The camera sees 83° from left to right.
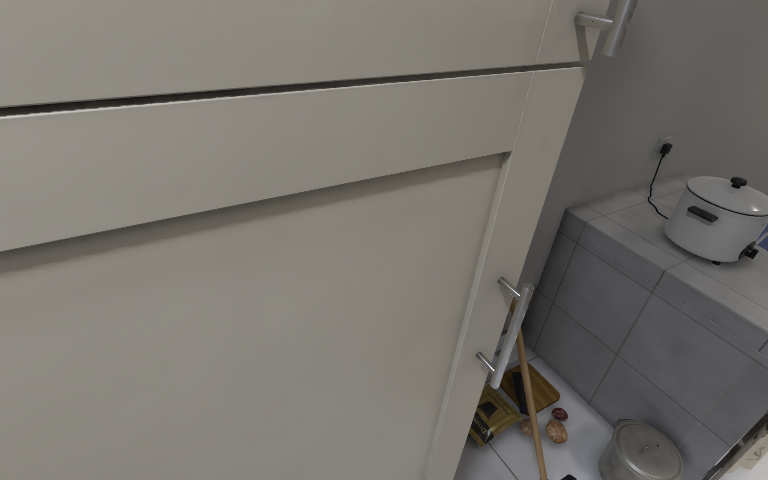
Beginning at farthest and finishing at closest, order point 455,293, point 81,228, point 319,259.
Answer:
1. point 455,293
2. point 319,259
3. point 81,228

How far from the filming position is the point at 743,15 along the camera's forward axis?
1545 millimetres

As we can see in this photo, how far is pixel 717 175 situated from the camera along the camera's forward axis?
2.208m

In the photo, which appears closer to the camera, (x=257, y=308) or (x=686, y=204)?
(x=257, y=308)

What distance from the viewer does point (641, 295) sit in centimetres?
144.3

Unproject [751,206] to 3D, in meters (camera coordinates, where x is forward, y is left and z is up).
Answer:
(1.295, -1.090, 0.099)

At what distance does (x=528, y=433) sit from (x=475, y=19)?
162.0 cm

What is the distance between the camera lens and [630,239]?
1.476 meters

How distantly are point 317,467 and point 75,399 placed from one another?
0.313 meters

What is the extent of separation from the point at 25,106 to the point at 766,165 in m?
3.311

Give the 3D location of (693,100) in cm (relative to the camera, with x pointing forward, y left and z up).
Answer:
(168.3, -119.3, 53.8)

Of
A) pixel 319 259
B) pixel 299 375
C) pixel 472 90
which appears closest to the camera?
pixel 472 90

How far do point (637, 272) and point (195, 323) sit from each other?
1478mm

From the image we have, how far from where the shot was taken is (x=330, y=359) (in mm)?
434

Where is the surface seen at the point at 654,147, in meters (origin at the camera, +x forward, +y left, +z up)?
(1.724, -1.067, 0.365)

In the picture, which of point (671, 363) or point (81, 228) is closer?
point (81, 228)

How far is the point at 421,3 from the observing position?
0.274 metres

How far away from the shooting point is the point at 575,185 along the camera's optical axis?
5.171ft

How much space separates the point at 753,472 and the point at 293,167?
2.084m

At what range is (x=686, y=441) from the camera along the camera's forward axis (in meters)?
1.428

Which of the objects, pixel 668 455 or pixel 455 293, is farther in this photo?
pixel 668 455

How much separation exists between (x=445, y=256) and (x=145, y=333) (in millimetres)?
270

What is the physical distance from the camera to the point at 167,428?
370 millimetres
